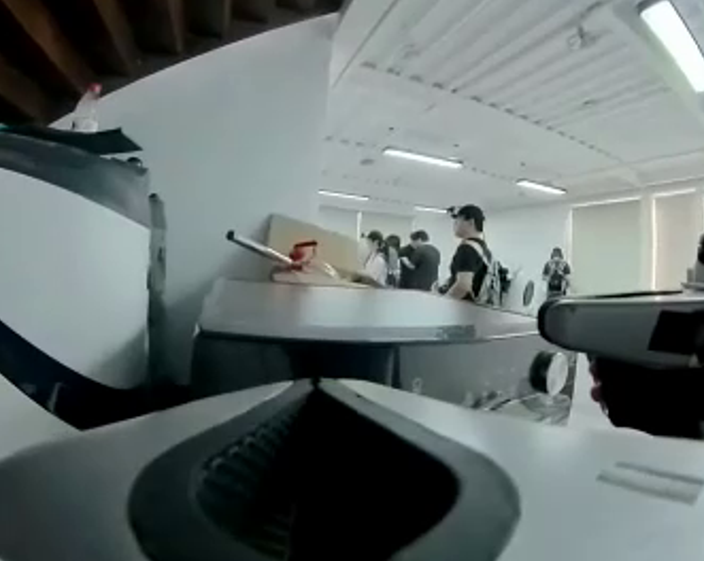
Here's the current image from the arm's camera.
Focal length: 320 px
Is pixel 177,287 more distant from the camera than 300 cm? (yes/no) no
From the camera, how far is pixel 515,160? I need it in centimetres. 472.3 cm
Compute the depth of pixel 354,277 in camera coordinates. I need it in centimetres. 176.7 cm
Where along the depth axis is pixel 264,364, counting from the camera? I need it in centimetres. 31.0 cm
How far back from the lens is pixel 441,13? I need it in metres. 1.803 m
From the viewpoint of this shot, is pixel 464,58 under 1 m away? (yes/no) no
